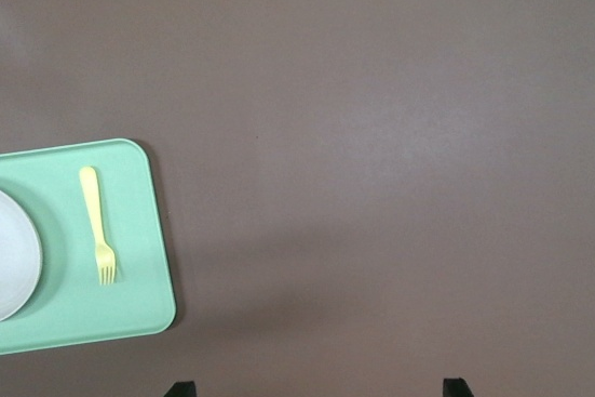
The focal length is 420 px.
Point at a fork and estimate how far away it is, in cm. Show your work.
Location: (97, 225)
Edges: (87, 165), (110, 282)
Span in pixels = sqrt((110 - 87)^2 + (282 - 165)^2) = 119 px
Physical span ≈ 15.9 cm
Distance from the camera = focal length * physical span / span in pixels = 420 * 15.9 / 119 = 56.1 cm
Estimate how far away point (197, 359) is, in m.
0.589
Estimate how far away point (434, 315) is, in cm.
58.4
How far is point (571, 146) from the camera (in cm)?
55.6
